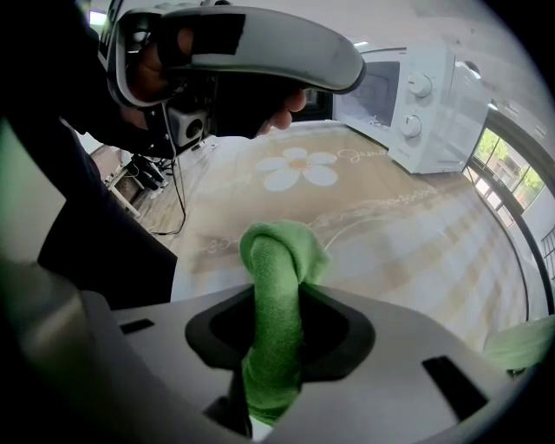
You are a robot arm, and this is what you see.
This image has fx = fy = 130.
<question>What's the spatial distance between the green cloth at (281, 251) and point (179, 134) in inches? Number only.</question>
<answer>4.7</answer>
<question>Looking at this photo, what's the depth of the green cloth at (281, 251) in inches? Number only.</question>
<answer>3.7</answer>
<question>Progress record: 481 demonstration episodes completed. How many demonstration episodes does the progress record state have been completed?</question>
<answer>The progress record states that 481 demonstration episodes have been completed.</answer>
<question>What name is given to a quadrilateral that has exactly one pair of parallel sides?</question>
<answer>Such a quadrilateral is called a trapezoid, or a trapezium in British usage.</answer>
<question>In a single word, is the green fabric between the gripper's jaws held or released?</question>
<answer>Held</answer>
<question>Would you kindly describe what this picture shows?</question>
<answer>A gripper holds a green cloth above a table with a flower-patterned covering, with a white appliance bearing two dials standing on the table and a hand holding another device nearby.</answer>
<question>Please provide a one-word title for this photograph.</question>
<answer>Gripping</answer>
